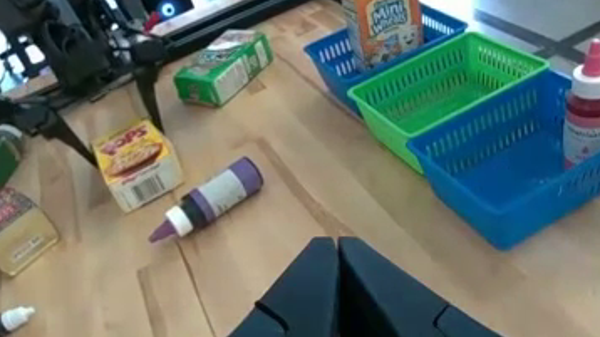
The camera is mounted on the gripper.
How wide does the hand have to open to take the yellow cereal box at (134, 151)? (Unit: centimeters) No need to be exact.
8 centimeters

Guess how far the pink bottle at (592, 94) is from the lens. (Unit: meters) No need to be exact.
0.38 meters

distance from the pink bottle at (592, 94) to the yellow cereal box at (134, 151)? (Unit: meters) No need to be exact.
0.43 meters

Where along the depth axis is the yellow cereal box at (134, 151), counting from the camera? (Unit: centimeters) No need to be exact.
58 centimeters

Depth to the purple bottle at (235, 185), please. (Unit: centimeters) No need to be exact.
52 centimeters

